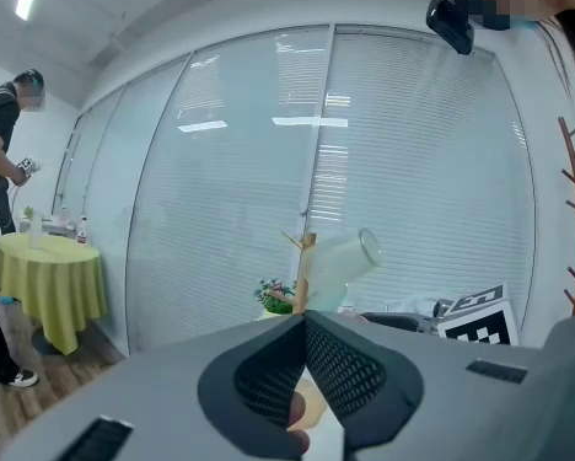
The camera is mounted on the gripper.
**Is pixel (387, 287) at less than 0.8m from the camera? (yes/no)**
Yes.

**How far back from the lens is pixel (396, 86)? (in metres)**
0.632m.

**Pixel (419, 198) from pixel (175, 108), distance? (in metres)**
1.484m.

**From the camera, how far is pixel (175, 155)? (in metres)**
0.946m.

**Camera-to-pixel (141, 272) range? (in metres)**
0.977m.

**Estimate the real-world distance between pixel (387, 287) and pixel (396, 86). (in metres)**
0.902m.

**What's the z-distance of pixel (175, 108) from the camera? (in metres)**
0.995m.

